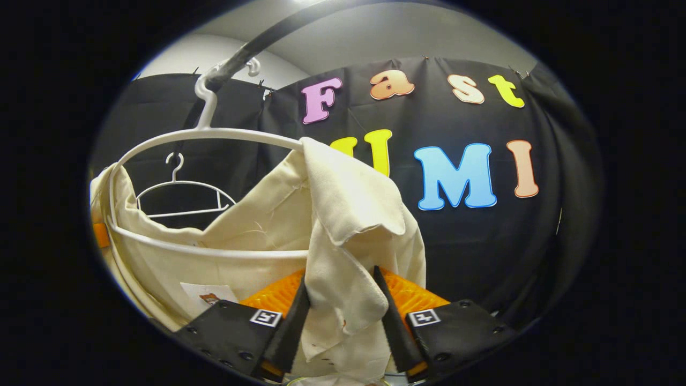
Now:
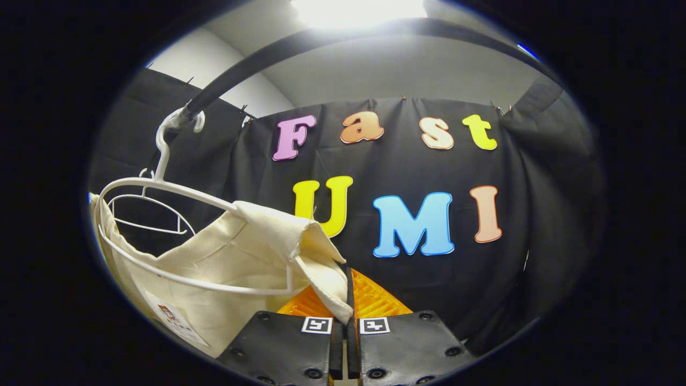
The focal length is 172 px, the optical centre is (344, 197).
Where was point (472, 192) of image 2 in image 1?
[509, 145]
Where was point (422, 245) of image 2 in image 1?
[466, 197]
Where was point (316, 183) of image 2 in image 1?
[353, 139]
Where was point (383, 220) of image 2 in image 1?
[426, 171]
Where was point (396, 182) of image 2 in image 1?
[434, 134]
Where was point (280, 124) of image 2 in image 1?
[304, 90]
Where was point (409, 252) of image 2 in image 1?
[454, 204]
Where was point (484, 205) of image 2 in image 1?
[521, 159]
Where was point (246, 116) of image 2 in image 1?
[266, 89]
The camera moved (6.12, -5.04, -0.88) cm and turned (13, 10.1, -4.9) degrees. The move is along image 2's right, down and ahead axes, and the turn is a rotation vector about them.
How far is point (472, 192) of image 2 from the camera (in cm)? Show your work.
Match in image 1: (509, 145)
Lens distortion: too large to triangulate
Depth ≈ 64.6 cm
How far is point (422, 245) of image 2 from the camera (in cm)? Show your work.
Match in image 1: (466, 197)
Lens distortion: too large to triangulate
Depth ≈ 66.4 cm
